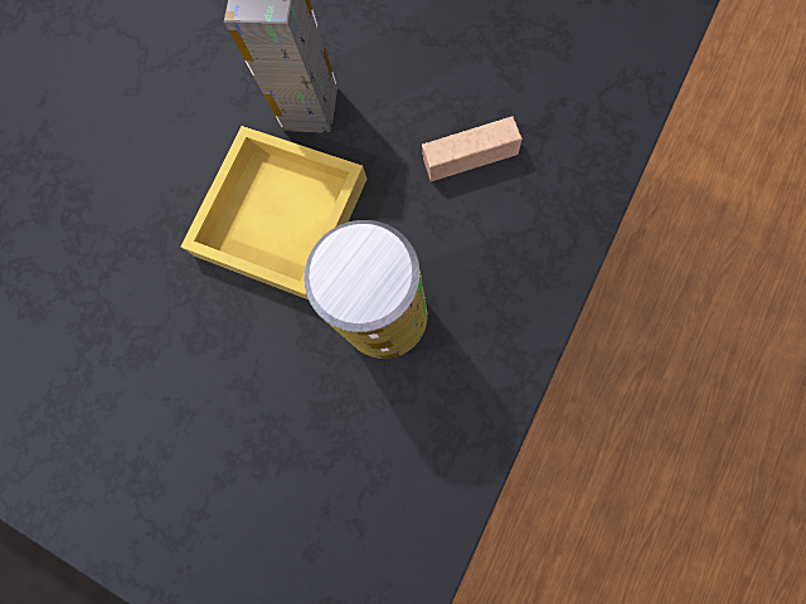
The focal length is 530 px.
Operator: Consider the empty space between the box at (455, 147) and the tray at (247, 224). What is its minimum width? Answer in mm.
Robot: roughly 50 millimetres
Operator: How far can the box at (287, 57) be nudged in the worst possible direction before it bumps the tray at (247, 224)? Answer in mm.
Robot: roughly 17 millimetres
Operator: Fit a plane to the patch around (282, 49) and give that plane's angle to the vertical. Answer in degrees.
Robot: roughly 0 deg
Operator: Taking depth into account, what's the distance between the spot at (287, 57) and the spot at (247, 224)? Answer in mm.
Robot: roughly 138 millimetres
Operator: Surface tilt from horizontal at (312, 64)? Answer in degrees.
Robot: roughly 90 deg
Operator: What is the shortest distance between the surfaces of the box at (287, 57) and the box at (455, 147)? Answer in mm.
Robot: roughly 84 millimetres
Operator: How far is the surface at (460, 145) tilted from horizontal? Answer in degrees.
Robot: roughly 0 deg
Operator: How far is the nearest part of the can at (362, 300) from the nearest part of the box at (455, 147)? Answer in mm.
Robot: roughly 86 millimetres
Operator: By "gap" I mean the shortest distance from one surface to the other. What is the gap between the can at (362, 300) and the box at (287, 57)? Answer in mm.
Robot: roughly 136 millimetres
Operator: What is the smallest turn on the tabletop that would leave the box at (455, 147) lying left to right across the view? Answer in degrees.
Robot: roughly 17 deg
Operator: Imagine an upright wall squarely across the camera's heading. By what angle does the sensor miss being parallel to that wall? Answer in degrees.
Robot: roughly 76 deg
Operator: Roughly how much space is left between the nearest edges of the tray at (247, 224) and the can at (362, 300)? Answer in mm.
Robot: roughly 26 millimetres
